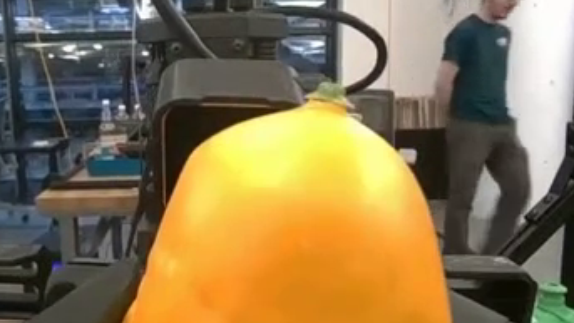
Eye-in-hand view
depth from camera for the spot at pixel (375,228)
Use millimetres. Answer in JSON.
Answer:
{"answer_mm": 69}
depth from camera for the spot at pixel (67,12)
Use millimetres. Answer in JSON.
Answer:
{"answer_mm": 4211}
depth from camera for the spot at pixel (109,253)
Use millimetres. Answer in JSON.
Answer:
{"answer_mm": 2633}
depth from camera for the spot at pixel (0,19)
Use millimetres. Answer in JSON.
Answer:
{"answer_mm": 4086}
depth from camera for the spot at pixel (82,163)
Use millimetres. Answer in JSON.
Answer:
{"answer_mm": 2236}
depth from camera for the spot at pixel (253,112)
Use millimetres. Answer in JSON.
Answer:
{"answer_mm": 171}
